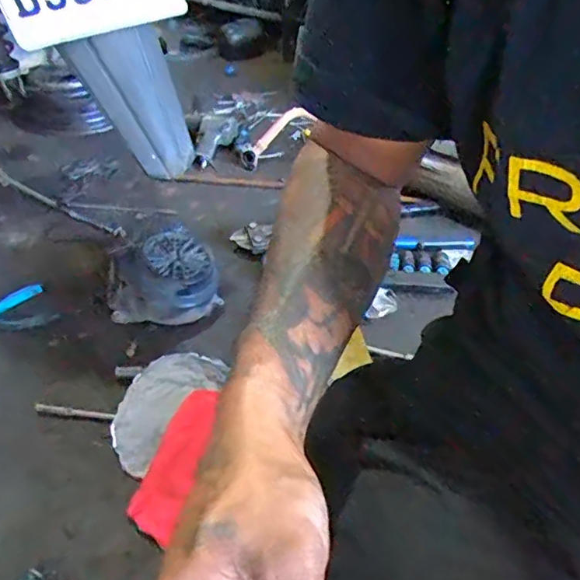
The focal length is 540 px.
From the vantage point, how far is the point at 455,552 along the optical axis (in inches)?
10.21

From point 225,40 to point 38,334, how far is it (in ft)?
4.182

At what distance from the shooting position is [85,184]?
1124 millimetres

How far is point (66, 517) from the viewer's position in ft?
1.945

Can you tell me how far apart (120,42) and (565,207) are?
0.622 m

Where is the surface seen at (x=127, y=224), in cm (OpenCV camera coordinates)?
(-31.6, -12.8, 104.1)

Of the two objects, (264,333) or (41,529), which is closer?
(264,333)

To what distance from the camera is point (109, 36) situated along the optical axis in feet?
2.162

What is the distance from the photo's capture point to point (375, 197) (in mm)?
352

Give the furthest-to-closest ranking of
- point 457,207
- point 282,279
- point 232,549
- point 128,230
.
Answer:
point 128,230 → point 457,207 → point 282,279 → point 232,549

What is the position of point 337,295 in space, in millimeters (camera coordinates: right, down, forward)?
(27, 3, 317)

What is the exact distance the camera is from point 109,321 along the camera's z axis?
2.620 feet

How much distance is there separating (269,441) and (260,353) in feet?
0.165

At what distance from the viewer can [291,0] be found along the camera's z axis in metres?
1.644

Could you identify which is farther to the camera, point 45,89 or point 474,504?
point 45,89

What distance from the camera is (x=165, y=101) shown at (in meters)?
0.740

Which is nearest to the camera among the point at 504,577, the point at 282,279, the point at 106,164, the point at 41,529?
the point at 504,577

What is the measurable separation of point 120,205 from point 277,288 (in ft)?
2.830

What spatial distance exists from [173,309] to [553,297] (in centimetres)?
61.1

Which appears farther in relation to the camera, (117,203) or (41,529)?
(117,203)

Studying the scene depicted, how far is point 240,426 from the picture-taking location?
24.1 centimetres

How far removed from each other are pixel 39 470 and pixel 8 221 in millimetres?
554

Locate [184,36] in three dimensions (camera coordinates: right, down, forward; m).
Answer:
(-0.307, -0.738, 1.534)
